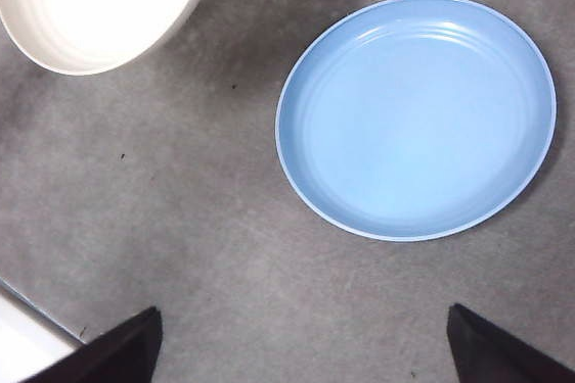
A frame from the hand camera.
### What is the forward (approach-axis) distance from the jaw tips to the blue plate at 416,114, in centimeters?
26 centimeters

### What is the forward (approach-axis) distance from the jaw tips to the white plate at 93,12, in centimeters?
29 centimeters

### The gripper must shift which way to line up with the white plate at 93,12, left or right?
Left

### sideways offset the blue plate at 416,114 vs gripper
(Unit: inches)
Right by 3 inches

